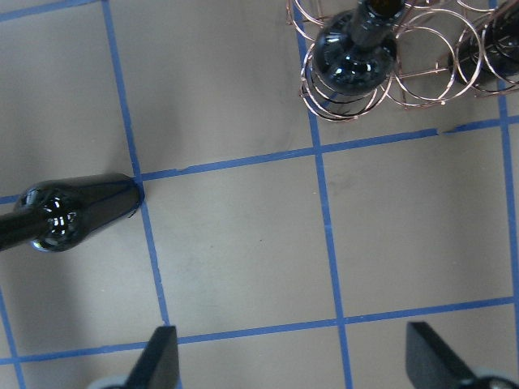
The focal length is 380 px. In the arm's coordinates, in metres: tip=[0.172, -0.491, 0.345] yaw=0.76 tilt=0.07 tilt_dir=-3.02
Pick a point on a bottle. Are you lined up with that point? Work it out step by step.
Bottle: pixel (54, 215)
Spot straight below the gripper: (286, 219)
Gap right in the picture ~ -0.213 m
Gap up in the picture ~ 0.030 m
Picture right, in the arm's axes = (cos(yaw), sin(yaw)) = (cos(0.76), sin(0.76)) = (0.725, 0.689)
Picture up, in the arm's axes = (-sin(yaw), cos(yaw)) = (-0.689, 0.725)
Move = gap right * picture right + gap up * picture up = -0.213 * (0.725, 0.689) + 0.030 * (-0.689, 0.725) = (-0.175, -0.125) m
Target = tip + move = (0.172, -0.491) + (-0.175, -0.125) = (-0.003, -0.616) m
Length of the move = sqrt((-0.175)**2 + (-0.125)**2) = 0.215 m
Lined up (within 0.02 m)? 0.215 >= 0.02, so no
